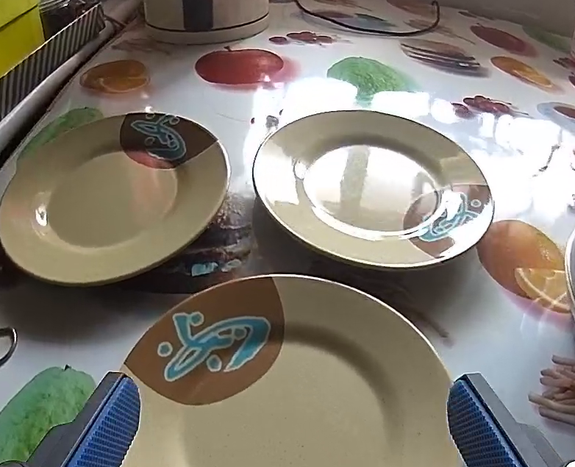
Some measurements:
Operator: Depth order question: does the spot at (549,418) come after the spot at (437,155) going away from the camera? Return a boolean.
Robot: False
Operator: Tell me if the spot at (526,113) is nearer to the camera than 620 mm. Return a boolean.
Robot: True
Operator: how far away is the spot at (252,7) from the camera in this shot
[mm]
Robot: Around 441 mm
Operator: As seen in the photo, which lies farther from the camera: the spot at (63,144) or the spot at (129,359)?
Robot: The spot at (63,144)
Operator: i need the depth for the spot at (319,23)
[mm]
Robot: Around 500 mm
